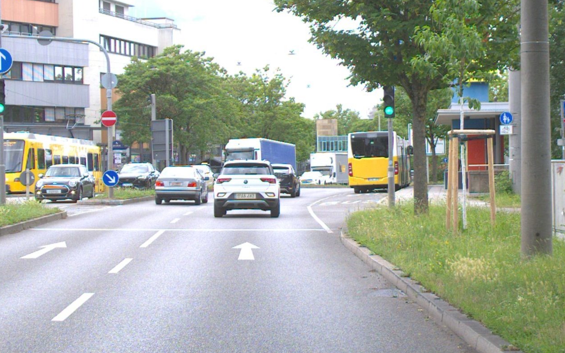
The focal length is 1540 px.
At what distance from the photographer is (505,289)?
14.9m

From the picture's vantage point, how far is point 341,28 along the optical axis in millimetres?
29857

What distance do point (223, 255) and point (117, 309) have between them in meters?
8.43

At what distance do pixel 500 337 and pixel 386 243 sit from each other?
11629 millimetres

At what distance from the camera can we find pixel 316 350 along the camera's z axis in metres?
12.1

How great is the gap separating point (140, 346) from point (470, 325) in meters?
2.82

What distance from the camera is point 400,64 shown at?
1198 inches

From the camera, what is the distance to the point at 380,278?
1919 centimetres

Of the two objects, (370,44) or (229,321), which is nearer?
(229,321)

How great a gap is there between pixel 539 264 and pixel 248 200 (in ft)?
75.6

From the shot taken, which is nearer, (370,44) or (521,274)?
(521,274)

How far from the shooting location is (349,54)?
30.2 m

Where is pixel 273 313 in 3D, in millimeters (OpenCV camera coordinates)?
(-86, 1317, 14917)

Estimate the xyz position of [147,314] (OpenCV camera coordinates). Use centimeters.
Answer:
(-130, 132, 1483)

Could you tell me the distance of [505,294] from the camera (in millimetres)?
14720

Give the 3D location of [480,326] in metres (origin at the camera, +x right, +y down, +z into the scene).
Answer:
(1.63, 1.22, 12.71)

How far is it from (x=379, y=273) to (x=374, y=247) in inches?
147

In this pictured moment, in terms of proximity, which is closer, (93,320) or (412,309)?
(93,320)

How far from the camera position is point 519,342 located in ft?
37.4

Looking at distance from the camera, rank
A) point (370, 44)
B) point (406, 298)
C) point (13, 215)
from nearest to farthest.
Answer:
point (406, 298) < point (370, 44) < point (13, 215)

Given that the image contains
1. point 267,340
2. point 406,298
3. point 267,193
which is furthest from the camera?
point 267,193

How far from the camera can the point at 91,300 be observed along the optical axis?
1635 cm

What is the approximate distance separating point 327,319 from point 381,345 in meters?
2.06
